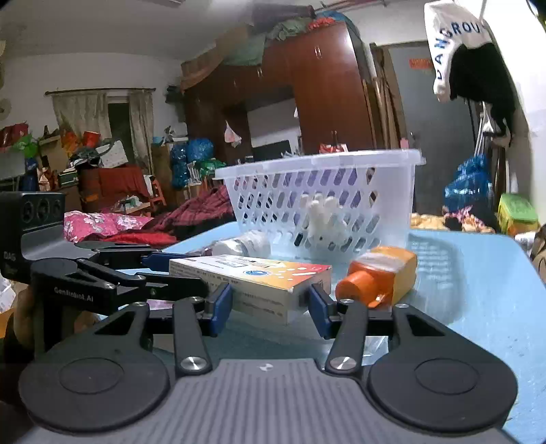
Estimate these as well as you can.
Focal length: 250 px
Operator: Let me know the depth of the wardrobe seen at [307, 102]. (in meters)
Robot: approx. 2.466 m
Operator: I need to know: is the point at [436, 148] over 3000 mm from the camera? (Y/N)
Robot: N
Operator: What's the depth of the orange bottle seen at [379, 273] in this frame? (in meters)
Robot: approx. 0.187 m
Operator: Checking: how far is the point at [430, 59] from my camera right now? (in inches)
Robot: approx. 70.8 in
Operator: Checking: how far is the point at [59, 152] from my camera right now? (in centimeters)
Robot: approx. 217.0 cm
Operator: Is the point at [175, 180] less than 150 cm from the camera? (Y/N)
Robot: N
